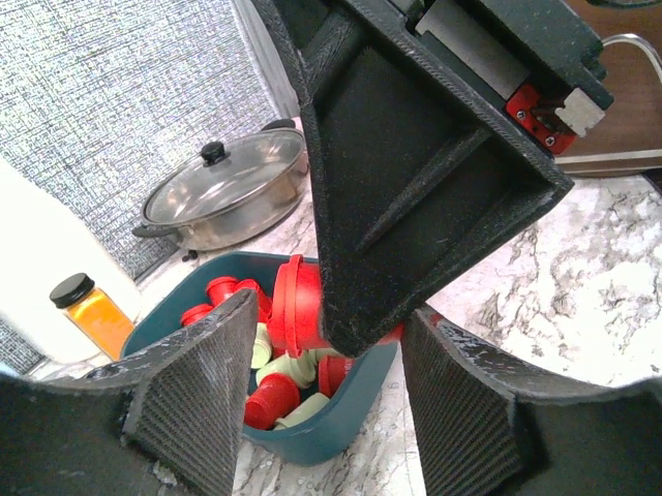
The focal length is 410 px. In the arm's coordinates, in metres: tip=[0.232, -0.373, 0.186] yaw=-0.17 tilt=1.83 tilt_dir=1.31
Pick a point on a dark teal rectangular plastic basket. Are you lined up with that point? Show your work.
Dark teal rectangular plastic basket: at (321, 438)
Spot straight below the gripper: (313, 298)
Error right in the picture ≈ -0.049 m
Error up in the picture ≈ 0.032 m, ignoring height (the point only appears below the landing spot because of the viewpoint)
Picture right, in the arm's axes = (cos(yaw), sin(yaw)) = (cos(-0.17), sin(-0.17)) = (0.986, -0.169)
Picture up, in the arm's axes = (-sin(yaw), cos(yaw)) = (0.169, 0.986)
Move = error right * picture right + error up * picture up = -0.049 * (0.986, -0.169) + 0.032 * (0.169, 0.986) = (-0.043, 0.040) m
New position = tip + move = (0.232, -0.373) + (-0.043, 0.040) = (0.189, -0.333) m
Length of the move = sqrt((-0.043)^2 + 0.040^2) = 0.059 m
Lined up (within 0.02 m)? 0.059 >= 0.02, so no
